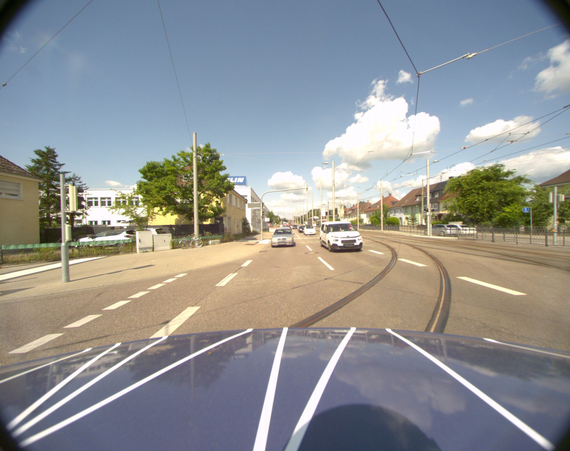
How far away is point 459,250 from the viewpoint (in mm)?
11142

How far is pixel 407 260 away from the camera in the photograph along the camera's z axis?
852 cm

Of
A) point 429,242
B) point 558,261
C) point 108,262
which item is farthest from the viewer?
point 429,242

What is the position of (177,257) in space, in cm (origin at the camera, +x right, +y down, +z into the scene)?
(-639, 174, 1177)

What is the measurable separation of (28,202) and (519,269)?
3201 centimetres

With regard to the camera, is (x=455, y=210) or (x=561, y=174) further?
(x=455, y=210)

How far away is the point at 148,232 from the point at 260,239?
37.2ft

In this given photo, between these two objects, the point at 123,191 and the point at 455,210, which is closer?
the point at 455,210

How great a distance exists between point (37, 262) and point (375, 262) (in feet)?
53.7

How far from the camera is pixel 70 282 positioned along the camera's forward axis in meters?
6.92

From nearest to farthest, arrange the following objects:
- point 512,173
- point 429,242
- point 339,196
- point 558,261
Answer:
point 558,261
point 429,242
point 339,196
point 512,173

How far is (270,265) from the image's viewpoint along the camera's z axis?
29.8 ft

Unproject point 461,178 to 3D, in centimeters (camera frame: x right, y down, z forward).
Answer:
(2640, -736, 3011)

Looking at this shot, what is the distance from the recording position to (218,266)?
9163mm

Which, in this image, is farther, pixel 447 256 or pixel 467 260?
pixel 447 256

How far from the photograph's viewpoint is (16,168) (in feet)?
55.9

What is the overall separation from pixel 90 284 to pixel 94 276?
1.28 m

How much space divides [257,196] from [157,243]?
43.6 meters

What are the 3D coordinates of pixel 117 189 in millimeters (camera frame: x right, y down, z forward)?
(-36995, -8481, 43923)

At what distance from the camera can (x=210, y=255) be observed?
12.5 meters

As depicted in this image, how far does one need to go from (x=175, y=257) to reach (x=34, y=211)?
1763cm

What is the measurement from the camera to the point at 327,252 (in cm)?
1187

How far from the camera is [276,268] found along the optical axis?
8.20m
